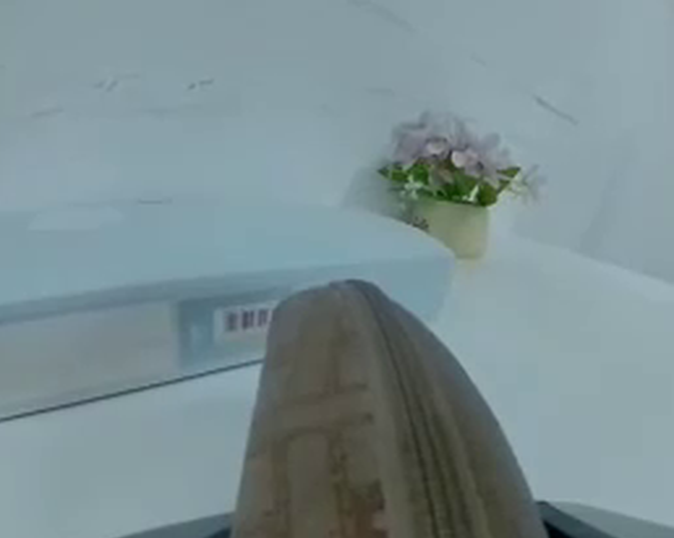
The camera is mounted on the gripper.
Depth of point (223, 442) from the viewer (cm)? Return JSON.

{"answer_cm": 14.6}

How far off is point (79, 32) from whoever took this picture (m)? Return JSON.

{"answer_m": 0.298}

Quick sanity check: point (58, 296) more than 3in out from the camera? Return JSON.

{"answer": true}

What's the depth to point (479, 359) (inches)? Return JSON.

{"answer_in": 9.2}

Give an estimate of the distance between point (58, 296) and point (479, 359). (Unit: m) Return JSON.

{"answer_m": 0.225}

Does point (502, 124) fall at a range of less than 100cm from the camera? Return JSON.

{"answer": true}

